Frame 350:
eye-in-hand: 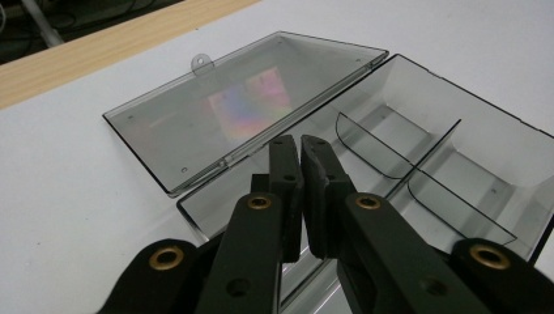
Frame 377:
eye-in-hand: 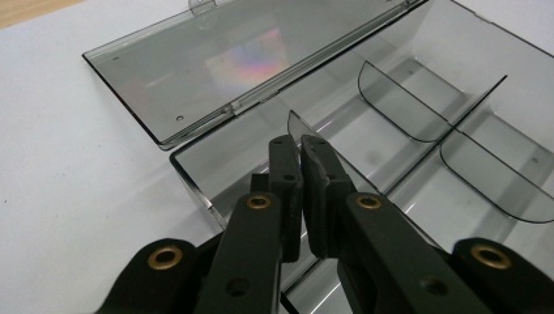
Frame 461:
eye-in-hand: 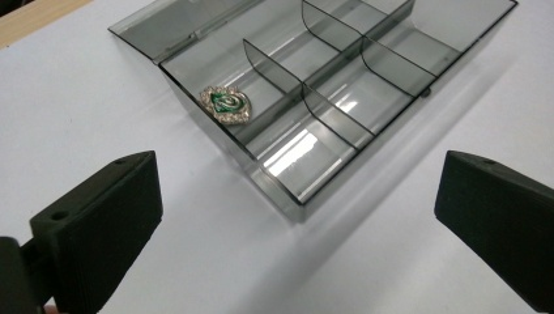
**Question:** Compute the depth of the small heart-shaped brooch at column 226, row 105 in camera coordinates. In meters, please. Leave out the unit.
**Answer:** 0.202

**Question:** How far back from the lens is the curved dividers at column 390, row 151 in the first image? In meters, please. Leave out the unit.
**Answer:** 0.176

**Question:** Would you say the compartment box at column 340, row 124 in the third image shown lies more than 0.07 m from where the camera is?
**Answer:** yes

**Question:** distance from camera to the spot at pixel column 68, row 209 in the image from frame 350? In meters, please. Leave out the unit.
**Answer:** 0.173

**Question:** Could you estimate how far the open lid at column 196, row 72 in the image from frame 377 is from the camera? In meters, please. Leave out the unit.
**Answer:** 0.182

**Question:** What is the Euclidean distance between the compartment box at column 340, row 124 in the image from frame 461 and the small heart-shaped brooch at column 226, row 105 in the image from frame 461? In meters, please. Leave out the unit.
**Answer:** 0.082

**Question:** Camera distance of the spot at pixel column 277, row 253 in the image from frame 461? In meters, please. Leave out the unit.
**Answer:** 0.154

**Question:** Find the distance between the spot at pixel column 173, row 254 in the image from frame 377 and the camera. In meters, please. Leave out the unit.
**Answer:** 0.062

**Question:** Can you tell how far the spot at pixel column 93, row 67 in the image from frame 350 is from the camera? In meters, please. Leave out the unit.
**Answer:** 0.286

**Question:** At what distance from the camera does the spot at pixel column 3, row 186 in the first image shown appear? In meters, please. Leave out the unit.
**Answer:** 0.181

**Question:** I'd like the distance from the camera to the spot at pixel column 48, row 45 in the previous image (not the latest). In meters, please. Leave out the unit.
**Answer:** 0.188

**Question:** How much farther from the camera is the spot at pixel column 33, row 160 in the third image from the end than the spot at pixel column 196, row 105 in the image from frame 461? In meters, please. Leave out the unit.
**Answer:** 0.037

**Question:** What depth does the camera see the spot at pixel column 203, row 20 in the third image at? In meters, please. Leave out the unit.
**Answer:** 0.252

